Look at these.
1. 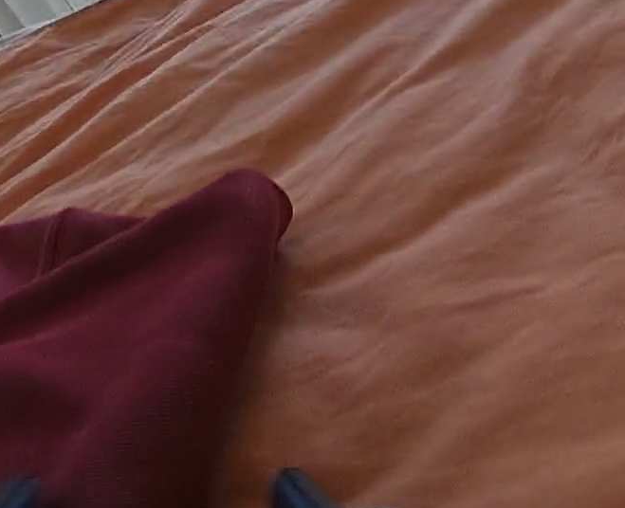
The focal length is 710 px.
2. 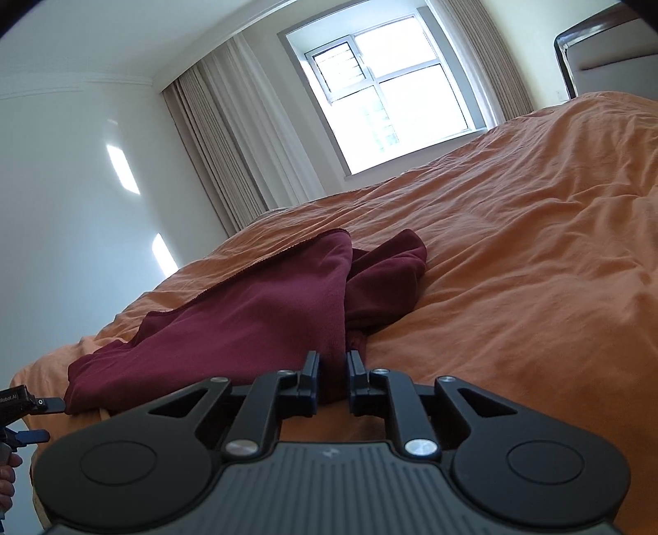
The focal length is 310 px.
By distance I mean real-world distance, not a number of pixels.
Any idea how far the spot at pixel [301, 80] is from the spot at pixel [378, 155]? 1.085 m
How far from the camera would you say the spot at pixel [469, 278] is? 0.220 m
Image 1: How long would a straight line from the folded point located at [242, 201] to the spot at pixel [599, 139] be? 0.116 m
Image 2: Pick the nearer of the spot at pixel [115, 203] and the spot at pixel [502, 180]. the spot at pixel [502, 180]
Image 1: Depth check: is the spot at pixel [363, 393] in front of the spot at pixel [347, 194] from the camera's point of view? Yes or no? yes
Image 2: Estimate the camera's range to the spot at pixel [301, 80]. 2.363 m
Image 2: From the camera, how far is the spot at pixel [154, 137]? 2.275 m
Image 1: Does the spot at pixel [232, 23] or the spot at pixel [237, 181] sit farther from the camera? the spot at pixel [232, 23]
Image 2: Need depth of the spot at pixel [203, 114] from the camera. 2.527 m
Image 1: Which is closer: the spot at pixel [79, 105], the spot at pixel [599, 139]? the spot at pixel [599, 139]
